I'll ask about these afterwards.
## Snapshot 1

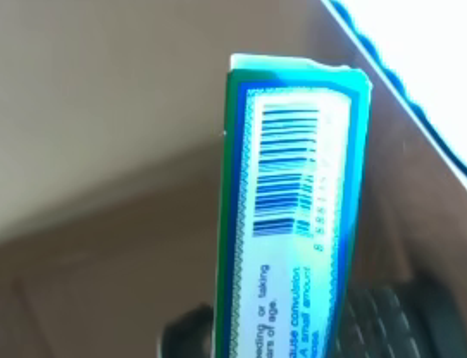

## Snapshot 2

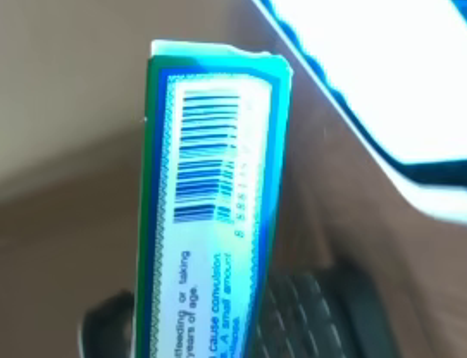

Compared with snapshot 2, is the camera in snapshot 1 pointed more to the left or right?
left
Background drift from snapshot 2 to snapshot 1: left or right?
right
